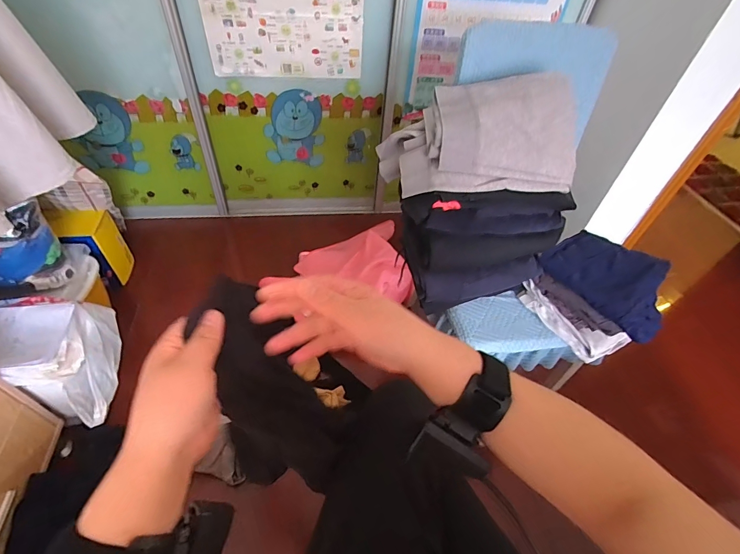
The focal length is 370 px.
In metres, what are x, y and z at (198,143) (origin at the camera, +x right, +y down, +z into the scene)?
(-0.668, -0.524, 1.470)

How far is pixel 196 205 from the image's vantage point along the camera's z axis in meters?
1.69

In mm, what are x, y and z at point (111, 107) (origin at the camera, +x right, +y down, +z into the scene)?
(-900, -591, 1315)

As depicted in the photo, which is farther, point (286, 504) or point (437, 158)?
point (286, 504)

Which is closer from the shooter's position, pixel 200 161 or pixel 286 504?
pixel 286 504

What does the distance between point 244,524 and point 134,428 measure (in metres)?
0.91

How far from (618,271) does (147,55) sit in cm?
148.9

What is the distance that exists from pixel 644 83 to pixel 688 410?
1.22 m

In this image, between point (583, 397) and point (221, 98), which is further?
point (583, 397)

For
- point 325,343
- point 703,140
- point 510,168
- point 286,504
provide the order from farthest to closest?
point 703,140 → point 286,504 → point 510,168 → point 325,343

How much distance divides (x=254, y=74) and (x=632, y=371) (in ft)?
6.21

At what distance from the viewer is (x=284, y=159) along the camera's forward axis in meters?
1.61

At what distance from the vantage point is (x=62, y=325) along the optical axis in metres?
0.96

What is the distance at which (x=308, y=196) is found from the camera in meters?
1.79

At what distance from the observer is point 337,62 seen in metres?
1.32

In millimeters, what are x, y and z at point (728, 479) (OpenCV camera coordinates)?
(1332, 755, 1358)

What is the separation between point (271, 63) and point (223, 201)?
0.65 metres

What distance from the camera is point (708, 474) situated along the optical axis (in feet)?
4.57

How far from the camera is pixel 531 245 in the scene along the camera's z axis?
84.3cm

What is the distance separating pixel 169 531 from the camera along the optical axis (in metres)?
0.25

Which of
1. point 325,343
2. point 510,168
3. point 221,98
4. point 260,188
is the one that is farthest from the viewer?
point 260,188

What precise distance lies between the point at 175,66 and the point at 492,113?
109.9 cm

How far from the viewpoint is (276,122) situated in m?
1.48
